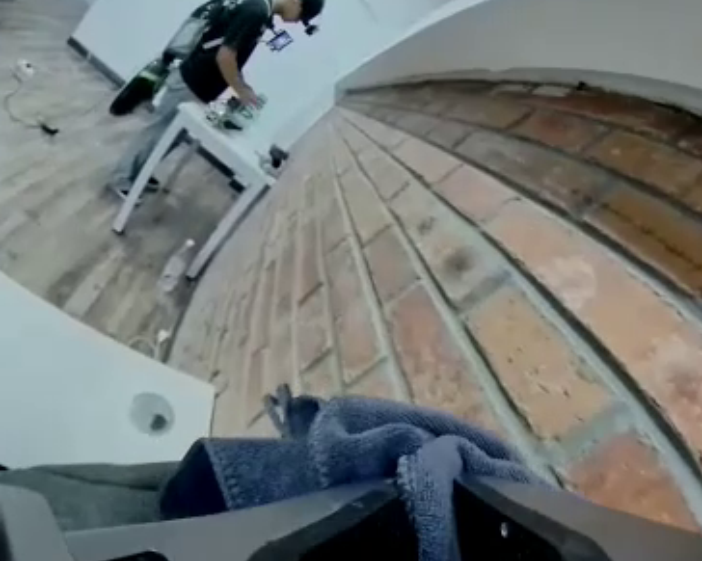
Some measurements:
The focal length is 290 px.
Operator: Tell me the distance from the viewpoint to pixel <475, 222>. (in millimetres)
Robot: About 249 mm.
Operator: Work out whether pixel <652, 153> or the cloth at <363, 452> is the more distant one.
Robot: Pixel <652, 153> is further away.
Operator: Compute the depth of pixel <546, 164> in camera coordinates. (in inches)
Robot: About 8.9 in.
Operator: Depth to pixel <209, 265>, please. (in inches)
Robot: Its depth is about 67.0 in.
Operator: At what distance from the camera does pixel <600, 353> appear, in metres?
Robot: Somewhere near 0.112 m.
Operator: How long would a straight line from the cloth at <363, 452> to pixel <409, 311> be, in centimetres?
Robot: Approximately 16.1 cm.
